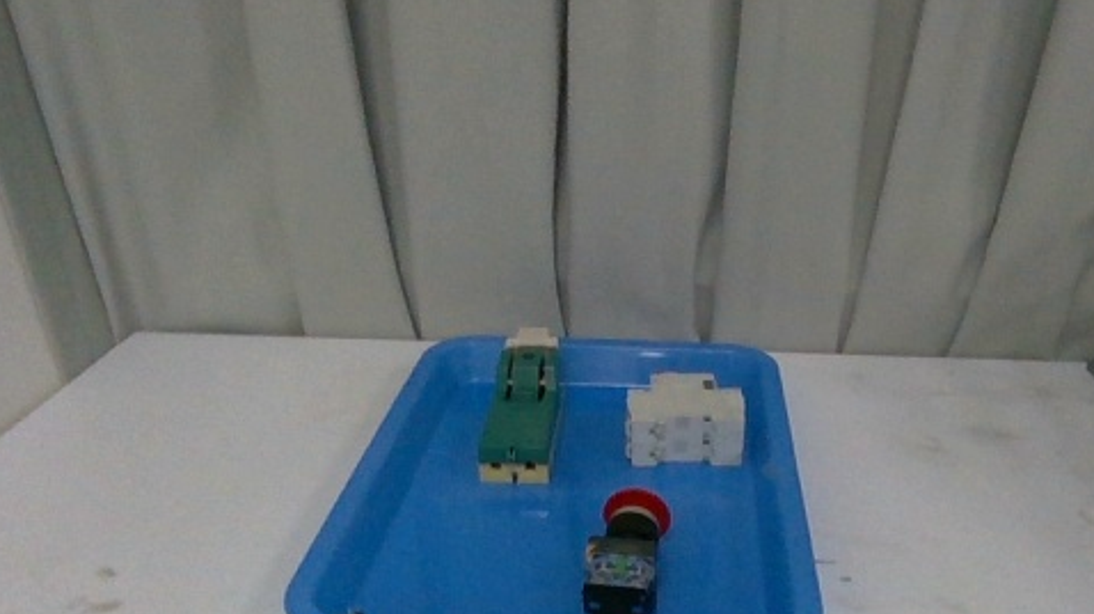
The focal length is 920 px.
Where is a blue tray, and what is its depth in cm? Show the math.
Position in the image: (445, 562)
Edge pixels: (347, 485), (804, 513)
Size in pixels = sqrt((804 - 347)**2 + (513 - 485)**2) = 458 px
Actual size ~ 25.9 cm
Distance = focal length * actual size / size in pixels = 920 * 25.9 / 458 = 52.0 cm
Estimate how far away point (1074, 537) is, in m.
0.543
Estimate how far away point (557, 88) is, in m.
0.626
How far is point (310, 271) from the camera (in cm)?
70.9
